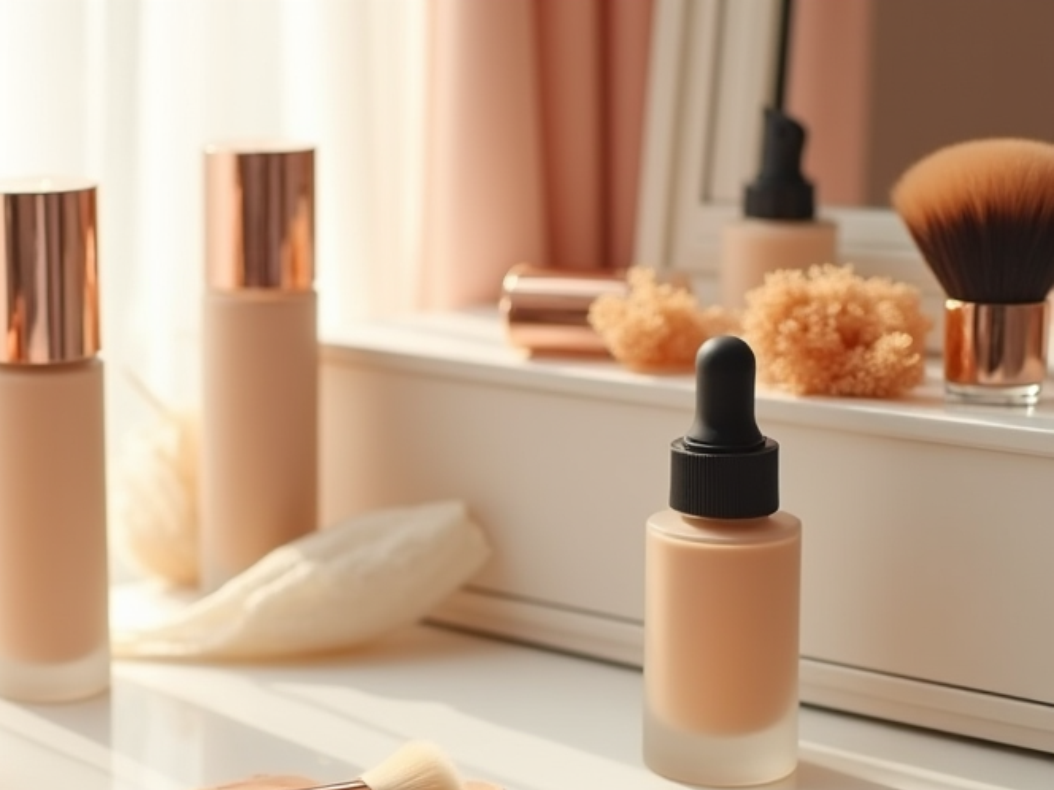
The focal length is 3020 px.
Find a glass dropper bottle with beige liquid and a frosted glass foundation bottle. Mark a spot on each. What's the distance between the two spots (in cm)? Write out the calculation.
Glass dropper bottle with beige liquid: at (721, 595), depth ~ 68.3 cm
Frosted glass foundation bottle: at (42, 443), depth ~ 75.0 cm
Difference across the image ~ 16.2 cm
Depth difference = 75.0 - 68.3 = 6.7 cm
Distance = sqrt(difference across the image**2 + depth difference**2) = sqrt(16.2**2 + 6.7**2) = 17.5 cm
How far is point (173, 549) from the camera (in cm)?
86.5
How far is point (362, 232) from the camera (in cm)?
92.0
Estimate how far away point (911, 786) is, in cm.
70.3
